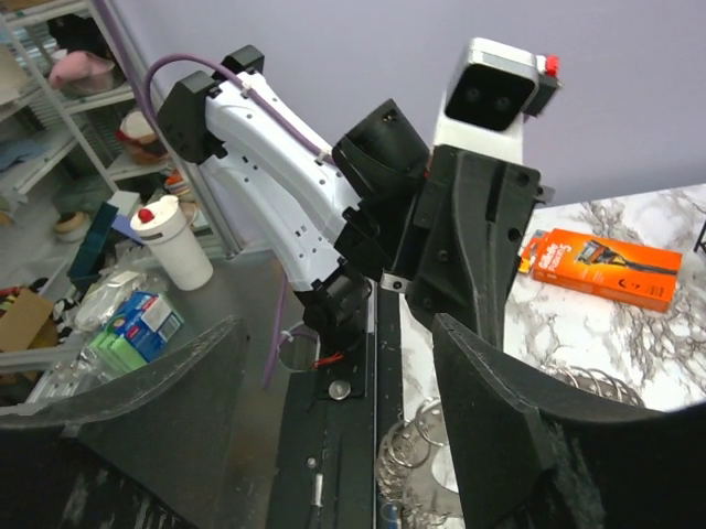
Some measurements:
How far back is the spot at pixel 110,359 relative to the spot at pixel 65,407, as seen by the camera?
A. 0.416 meters
B. 0.593 meters
C. 0.204 meters
D. 0.291 meters
B. 0.593 meters
What distance is the spot at pixel 212,378 from the camera at?
A. 0.059 meters
B. 0.210 meters
C. 0.111 meters
C. 0.111 meters
How far apart are the spot at pixel 259,78 and the spot at pixel 110,359 in real space, point to point?
A. 0.501 meters
B. 0.236 meters
C. 1.064 meters
A. 0.501 meters
What's the camera depth reading for the spot at pixel 53,97?
A. 2.155 meters
B. 0.760 meters
C. 1.280 meters
A. 2.155 meters
Distance of the spot at pixel 259,78 from the lens?
A. 0.222 meters
B. 0.421 meters
B. 0.421 meters
Say how far the spot at pixel 53,97 is from the spot at pixel 364,86.
A. 3.907 meters
B. 6.923 meters
C. 2.205 meters
D. 12.266 meters
C. 2.205 meters
How far is the spot at pixel 526,204 from where the picture was taken?
A. 0.241 meters
B. 0.343 meters
C. 0.169 meters
A. 0.241 meters
Distance, the spot at pixel 65,407 to the spot at pixel 526,204?
A. 0.785 meters
B. 0.520 meters
C. 0.229 meters
D. 0.345 meters
C. 0.229 meters
